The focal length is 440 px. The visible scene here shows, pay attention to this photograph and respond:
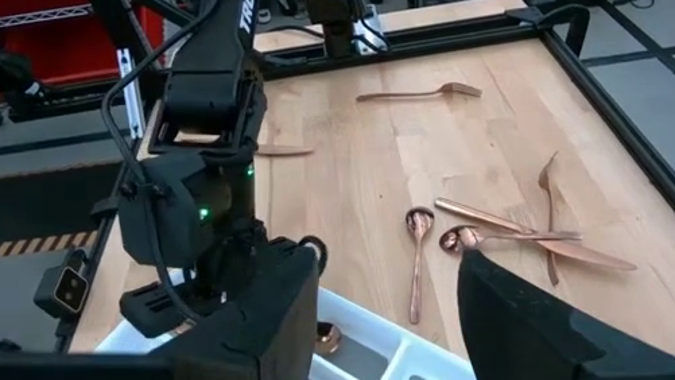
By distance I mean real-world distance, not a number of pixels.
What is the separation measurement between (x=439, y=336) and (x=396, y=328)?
62mm

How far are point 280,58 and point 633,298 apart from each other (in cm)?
66.8

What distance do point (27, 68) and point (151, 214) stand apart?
2.353 feet

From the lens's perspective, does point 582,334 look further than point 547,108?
No

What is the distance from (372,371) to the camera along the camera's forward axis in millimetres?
428

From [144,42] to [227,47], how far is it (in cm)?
49.5

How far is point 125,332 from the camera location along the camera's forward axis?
1.488 feet

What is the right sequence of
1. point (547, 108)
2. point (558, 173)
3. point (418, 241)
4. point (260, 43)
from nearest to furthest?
1. point (418, 241)
2. point (558, 173)
3. point (547, 108)
4. point (260, 43)

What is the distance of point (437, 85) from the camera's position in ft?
2.402

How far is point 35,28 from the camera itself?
1754 mm

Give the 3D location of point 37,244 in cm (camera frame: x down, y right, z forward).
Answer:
(21.9, -120.5, 175.6)

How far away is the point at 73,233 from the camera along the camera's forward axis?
1766mm

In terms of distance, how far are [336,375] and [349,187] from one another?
0.861ft

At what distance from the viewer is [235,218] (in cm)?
36.7

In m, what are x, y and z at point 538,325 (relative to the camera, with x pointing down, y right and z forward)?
(0.021, 0.032, 0.068)

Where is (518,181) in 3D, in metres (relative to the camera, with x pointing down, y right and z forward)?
(-0.012, 0.239, 0.571)

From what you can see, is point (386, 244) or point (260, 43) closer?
point (386, 244)

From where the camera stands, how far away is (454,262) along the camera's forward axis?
0.502 meters

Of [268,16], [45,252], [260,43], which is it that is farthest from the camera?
[268,16]

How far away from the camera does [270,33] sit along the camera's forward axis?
912 mm

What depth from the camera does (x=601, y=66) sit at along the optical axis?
2.100 meters

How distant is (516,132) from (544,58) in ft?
0.679

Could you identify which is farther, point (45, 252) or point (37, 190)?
point (37, 190)
